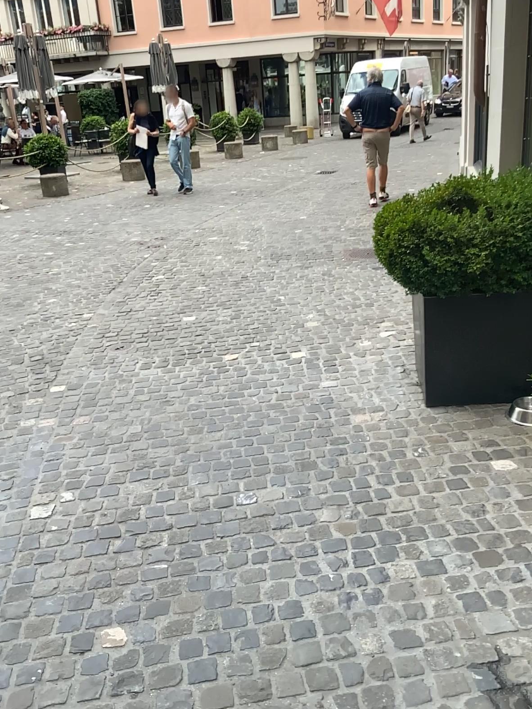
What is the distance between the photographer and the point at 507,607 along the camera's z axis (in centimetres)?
223

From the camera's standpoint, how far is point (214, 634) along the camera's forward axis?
89.1 inches

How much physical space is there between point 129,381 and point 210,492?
63.3 inches

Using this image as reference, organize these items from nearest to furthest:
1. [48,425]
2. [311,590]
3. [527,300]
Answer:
1. [311,590]
2. [527,300]
3. [48,425]

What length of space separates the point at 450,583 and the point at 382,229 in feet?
5.98

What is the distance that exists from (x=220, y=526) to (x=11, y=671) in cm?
92

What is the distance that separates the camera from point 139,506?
3.07 meters

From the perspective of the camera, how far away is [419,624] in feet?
7.24

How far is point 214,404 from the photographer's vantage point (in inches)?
158

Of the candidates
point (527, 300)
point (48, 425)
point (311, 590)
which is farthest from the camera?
point (48, 425)

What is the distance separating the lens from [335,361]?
4.44 metres

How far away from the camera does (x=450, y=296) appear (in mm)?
3511

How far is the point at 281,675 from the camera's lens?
81.5 inches

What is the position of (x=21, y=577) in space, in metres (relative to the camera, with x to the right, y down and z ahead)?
(-0.90, 0.82, 2.68)

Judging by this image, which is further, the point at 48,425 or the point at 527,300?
the point at 48,425

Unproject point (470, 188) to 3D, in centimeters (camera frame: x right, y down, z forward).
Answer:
(102, -82, 356)

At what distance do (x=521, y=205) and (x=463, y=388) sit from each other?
37.0 inches

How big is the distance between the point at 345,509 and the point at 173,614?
2.73 feet

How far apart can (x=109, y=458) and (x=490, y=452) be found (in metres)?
1.80

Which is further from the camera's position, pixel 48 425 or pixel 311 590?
pixel 48 425

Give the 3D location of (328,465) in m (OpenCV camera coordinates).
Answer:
(0.28, 0.50, 3.22)

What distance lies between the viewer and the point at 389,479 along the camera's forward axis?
3059 millimetres
